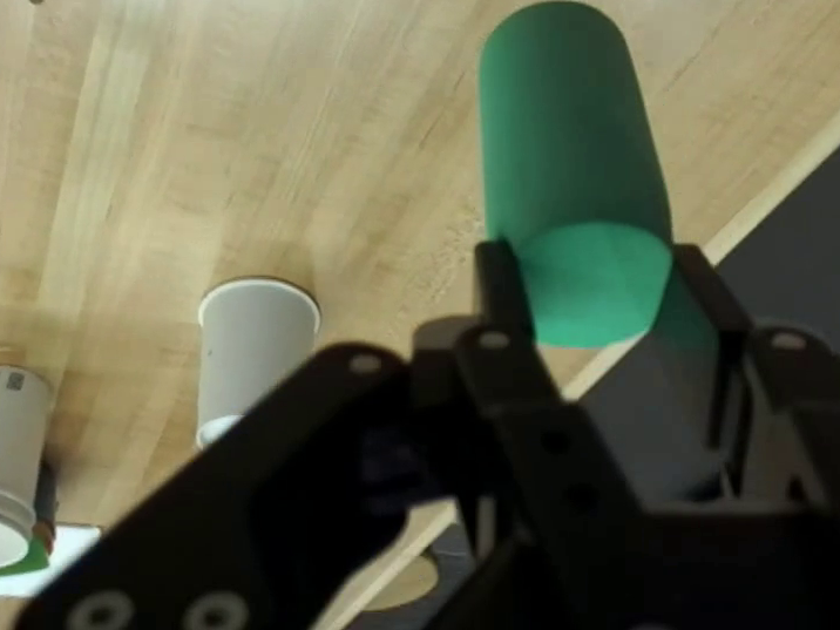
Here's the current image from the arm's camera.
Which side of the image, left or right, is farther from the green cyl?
Left

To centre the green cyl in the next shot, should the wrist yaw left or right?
Right

